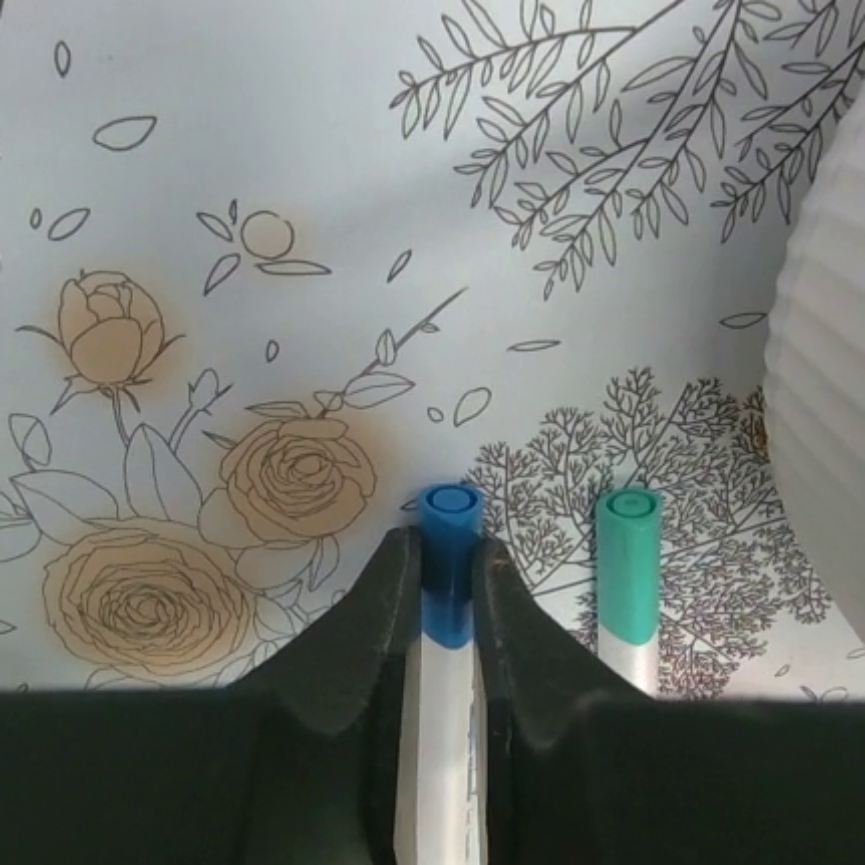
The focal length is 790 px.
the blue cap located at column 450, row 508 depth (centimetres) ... 14.2
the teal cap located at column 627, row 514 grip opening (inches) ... 0.5
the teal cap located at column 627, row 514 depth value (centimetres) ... 14.5
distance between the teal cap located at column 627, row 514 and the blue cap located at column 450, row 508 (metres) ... 0.033
